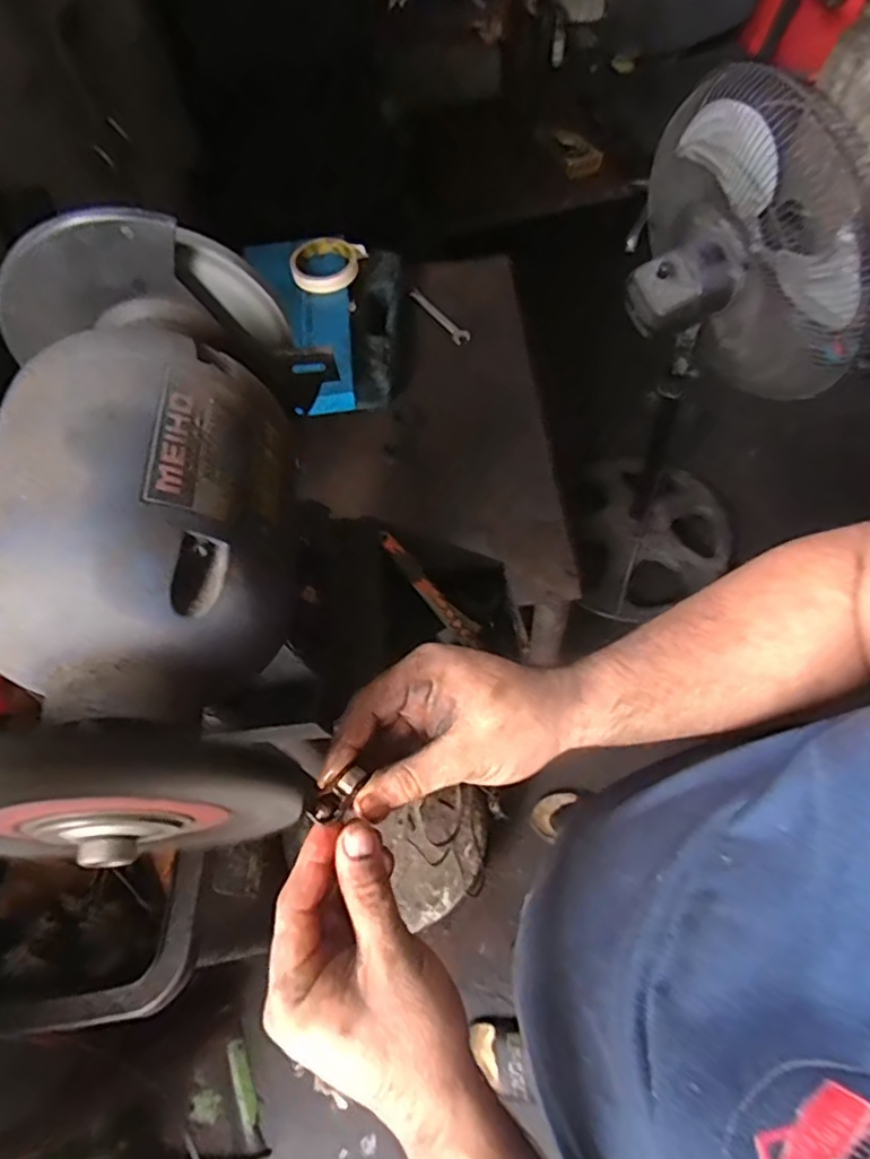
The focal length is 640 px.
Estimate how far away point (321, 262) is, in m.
0.88
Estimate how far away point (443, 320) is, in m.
0.96
